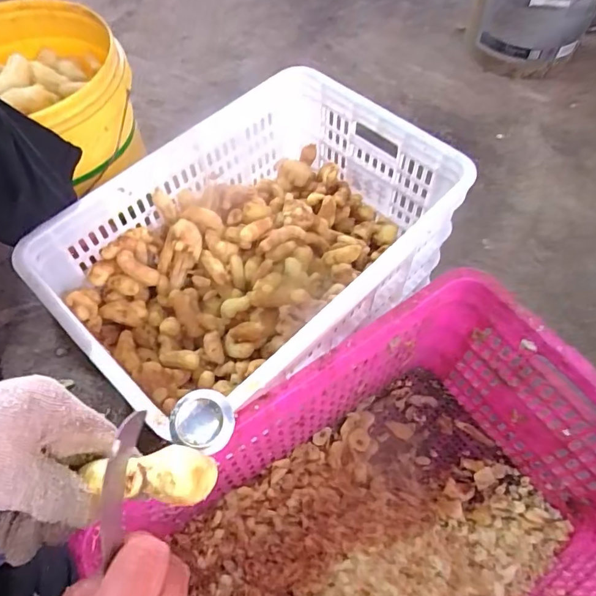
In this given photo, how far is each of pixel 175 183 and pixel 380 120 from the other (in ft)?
1.028

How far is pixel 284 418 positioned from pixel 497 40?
106.9 centimetres

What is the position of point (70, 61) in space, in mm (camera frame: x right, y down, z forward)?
(-366, -381, 773)

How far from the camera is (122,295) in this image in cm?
69.1

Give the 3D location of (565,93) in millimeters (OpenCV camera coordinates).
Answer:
(627, -478, 1131)

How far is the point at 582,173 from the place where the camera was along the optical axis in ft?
3.296

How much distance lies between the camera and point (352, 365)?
0.554 metres

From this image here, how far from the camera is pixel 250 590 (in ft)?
1.918

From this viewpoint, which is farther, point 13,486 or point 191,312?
point 191,312

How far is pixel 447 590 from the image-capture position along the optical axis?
21.60 inches

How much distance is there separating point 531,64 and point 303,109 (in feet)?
2.313

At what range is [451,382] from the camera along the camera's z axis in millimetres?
750

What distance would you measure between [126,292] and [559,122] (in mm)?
1002

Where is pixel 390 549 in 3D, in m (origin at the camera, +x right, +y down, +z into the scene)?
(0.115, 0.314, 0.597)

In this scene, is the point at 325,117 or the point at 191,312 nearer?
the point at 191,312

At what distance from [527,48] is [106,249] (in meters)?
1.046

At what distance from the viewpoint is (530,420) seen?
0.616 m

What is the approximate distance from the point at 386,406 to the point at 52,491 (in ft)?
1.784

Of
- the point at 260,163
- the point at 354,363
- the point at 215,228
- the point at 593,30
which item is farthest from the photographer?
the point at 593,30

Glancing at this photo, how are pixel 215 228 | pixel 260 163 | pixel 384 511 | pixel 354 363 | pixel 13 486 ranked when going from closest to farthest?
1. pixel 13 486
2. pixel 354 363
3. pixel 384 511
4. pixel 215 228
5. pixel 260 163

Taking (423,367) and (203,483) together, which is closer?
(203,483)

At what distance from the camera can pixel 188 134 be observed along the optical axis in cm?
67.2

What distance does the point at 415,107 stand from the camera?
1107 mm
